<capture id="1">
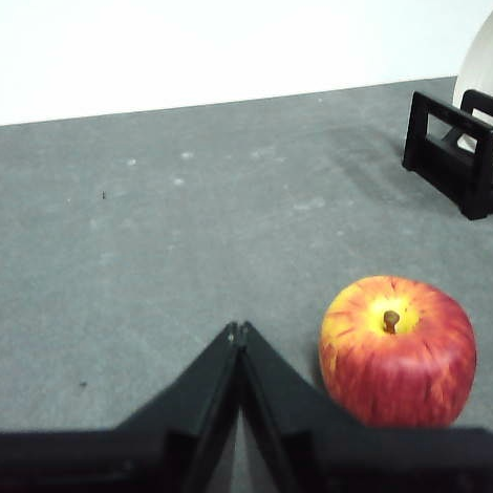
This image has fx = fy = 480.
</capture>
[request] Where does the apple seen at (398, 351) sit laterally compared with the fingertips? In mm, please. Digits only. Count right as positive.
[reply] 68
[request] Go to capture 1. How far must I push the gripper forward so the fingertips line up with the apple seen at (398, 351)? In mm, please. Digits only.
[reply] 60
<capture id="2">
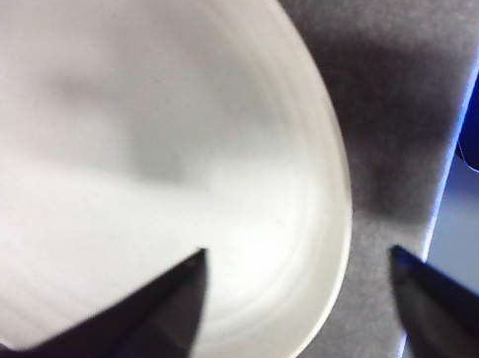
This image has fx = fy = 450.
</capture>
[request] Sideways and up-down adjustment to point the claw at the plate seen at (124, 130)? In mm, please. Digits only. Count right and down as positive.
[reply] -63, -28
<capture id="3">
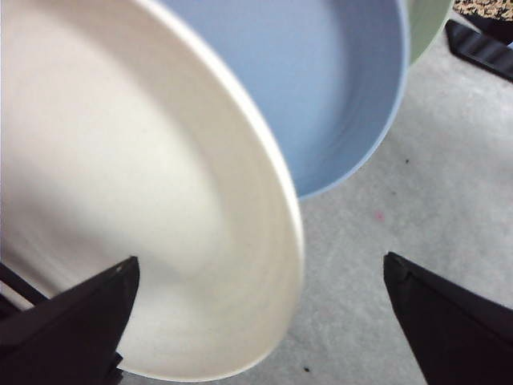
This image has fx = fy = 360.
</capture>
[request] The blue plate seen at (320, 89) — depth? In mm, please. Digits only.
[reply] 225
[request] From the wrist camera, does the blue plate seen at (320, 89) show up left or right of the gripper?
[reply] right
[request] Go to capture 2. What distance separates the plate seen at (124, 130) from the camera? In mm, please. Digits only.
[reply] 163
